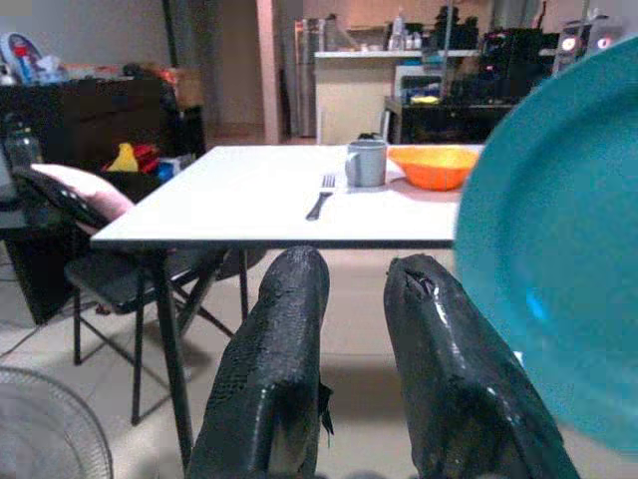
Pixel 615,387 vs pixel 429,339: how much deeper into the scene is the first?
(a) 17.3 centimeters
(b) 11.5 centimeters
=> b
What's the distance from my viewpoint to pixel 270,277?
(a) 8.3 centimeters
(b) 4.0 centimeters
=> a
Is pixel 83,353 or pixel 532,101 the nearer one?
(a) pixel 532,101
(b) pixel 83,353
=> a
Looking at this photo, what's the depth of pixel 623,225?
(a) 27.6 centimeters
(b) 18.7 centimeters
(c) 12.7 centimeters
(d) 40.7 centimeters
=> b
